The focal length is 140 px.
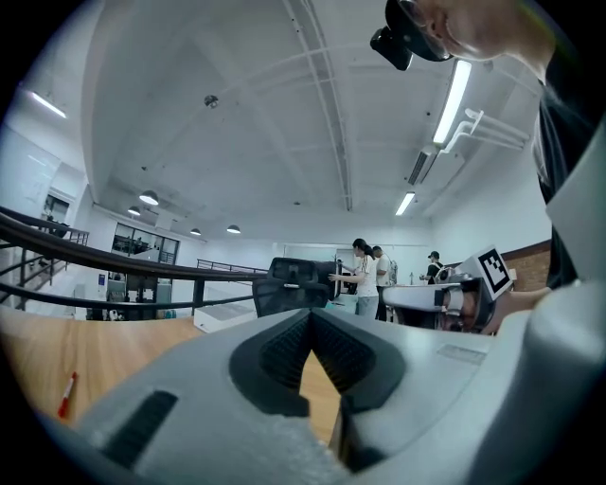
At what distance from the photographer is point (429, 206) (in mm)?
3561

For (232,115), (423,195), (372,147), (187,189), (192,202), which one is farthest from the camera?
(192,202)

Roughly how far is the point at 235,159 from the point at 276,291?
139.92 inches

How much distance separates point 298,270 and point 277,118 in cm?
271.5

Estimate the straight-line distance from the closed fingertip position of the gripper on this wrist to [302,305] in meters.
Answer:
0.90

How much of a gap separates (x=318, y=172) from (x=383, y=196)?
219.7 centimetres

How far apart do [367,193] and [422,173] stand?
6.792 ft

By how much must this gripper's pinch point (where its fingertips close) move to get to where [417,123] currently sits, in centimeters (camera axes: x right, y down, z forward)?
(181.2, -199.4, 152.2)

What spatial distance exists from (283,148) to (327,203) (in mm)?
2666

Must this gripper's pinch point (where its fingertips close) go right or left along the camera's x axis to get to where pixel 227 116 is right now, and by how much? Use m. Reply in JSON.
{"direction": "left", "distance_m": 1.475}

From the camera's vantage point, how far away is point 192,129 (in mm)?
2016

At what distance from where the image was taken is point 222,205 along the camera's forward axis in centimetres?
494.5

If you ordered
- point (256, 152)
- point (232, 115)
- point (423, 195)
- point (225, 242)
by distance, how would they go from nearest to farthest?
point (232, 115) → point (256, 152) → point (423, 195) → point (225, 242)

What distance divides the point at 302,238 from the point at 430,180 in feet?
13.83

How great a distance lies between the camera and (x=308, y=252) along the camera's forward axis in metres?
5.44

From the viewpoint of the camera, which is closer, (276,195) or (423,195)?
(423,195)

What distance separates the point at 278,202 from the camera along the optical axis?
4945 millimetres

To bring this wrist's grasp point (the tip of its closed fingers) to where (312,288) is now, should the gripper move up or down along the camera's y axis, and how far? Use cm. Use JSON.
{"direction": "down", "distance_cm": 27.1}

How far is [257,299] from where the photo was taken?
890 mm

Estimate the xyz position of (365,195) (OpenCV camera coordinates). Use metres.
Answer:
(1.788, -1.382, 4.213)

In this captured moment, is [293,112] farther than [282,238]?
No

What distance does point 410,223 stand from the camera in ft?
14.60

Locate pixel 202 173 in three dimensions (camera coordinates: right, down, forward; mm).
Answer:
(-3100, -1928, 3409)

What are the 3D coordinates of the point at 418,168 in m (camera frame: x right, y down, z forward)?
(1.881, -1.214, 1.917)

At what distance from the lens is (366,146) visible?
2424 millimetres

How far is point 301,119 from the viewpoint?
6.929 feet

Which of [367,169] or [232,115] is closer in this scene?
[232,115]
